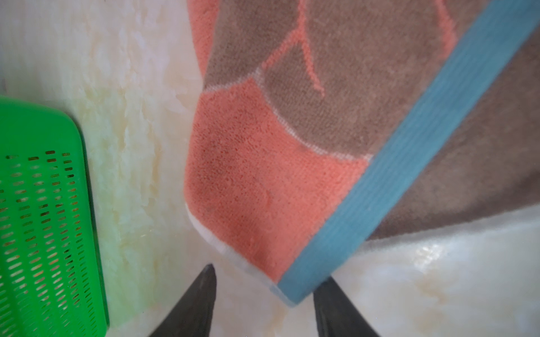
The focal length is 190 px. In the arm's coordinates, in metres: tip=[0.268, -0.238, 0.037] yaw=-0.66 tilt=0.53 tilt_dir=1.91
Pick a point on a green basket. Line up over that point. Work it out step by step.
Green basket: pixel (51, 281)
Spot straight below the gripper: (283, 243)
Error right in the image ~ -0.236 m
Error up in the image ~ -0.076 m
Image right, in the arm's axes = (cos(yaw), sin(yaw)) = (cos(-0.66), sin(-0.66)) = (0.790, -0.613)
Image up, in the arm's axes = (-sin(yaw), cos(yaw)) = (0.613, 0.790)
Move = error right * image right + error up * image up = -0.236 * (0.790, -0.613) + (-0.076) * (0.613, 0.790) = (-0.233, 0.085) m
Goal = tip + move = (0.268, -0.238) + (-0.233, 0.085) = (0.035, -0.153) m
Distance to move = sqrt((-0.233)**2 + 0.085**2) = 0.248 m
Lined up to begin with (within 0.02 m)? 0.248 >= 0.02, so no
